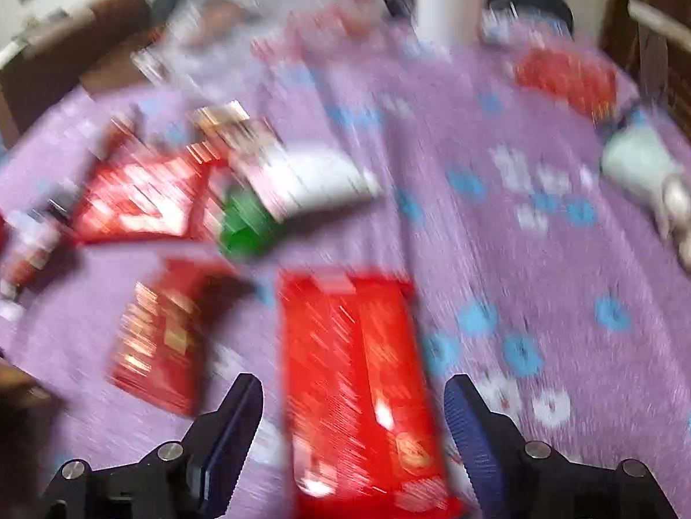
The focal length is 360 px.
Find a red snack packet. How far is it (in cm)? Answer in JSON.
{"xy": [366, 457], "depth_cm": 10.8}
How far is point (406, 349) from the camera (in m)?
0.130
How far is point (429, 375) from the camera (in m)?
0.139
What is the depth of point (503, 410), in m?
0.128
